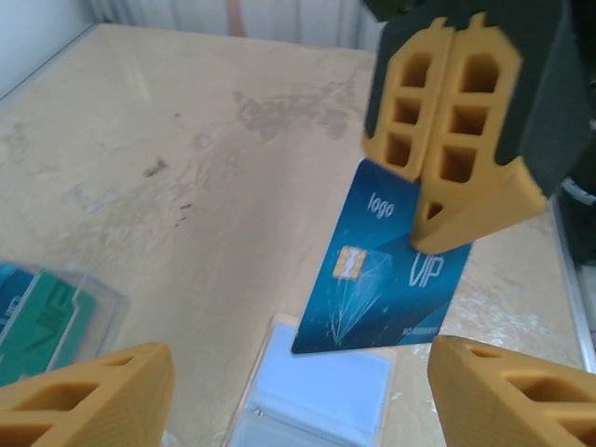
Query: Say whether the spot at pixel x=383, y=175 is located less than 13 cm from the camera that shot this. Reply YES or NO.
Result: YES.
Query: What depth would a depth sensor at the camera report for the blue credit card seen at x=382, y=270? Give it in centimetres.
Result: 10.8 cm.
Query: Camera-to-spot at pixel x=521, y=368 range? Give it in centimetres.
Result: 7.1 cm.
